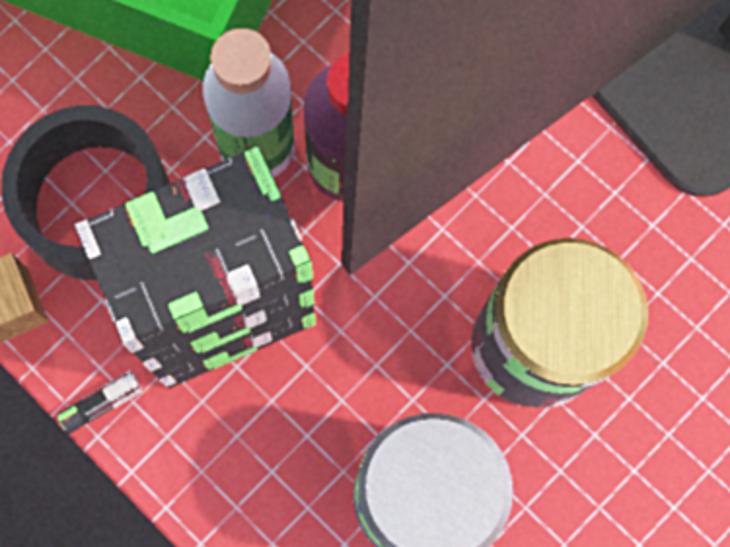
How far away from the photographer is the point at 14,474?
132.3cm

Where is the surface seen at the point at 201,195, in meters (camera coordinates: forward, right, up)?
(0.542, -0.077, 0.037)

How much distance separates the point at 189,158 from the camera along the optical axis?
71.4cm

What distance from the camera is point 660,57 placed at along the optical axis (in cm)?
72.6

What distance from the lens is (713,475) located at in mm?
680

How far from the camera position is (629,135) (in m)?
0.719

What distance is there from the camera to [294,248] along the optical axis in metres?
0.537

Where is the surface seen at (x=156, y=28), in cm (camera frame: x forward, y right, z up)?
(67.1, -12.1, 14.3)

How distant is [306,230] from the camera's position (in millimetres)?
705

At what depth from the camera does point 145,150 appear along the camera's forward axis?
664mm

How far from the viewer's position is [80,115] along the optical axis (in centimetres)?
66.8
